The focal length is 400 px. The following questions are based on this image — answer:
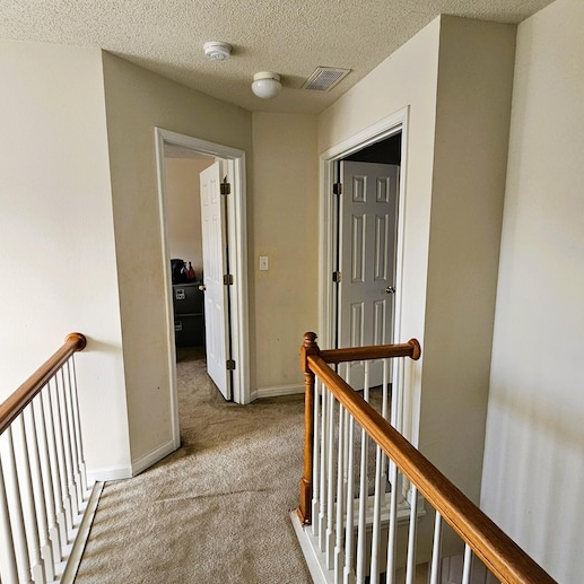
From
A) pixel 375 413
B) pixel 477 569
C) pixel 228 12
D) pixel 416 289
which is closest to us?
pixel 375 413

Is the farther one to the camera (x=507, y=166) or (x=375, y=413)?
(x=507, y=166)

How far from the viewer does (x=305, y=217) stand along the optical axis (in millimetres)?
3241

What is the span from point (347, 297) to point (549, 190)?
1.72 m

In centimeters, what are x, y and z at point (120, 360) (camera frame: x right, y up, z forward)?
(-95, -38, 217)

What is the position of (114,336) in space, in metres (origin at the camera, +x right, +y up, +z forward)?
(-0.97, -0.24, 2.14)

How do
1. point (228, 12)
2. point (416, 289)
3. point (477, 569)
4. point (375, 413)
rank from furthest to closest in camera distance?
point (477, 569), point (416, 289), point (228, 12), point (375, 413)

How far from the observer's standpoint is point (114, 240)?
82.3 inches

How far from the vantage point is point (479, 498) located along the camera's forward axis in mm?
2162

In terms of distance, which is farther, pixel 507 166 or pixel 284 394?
pixel 284 394

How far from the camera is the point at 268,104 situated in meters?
2.88

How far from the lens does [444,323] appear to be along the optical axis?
1969 mm

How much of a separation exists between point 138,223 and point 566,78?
6.97ft

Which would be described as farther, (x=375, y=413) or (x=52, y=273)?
(x=52, y=273)

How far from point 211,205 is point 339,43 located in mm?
1642

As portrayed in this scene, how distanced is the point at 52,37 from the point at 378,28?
5.03 feet

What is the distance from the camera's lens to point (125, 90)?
2103 mm

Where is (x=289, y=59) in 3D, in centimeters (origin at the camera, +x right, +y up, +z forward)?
(-1, 126, 216)

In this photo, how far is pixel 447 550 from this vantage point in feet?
7.23

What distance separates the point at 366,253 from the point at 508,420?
169cm

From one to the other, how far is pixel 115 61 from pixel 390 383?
9.88 feet

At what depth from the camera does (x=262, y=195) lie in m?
3.10

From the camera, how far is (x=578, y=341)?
1.63 m
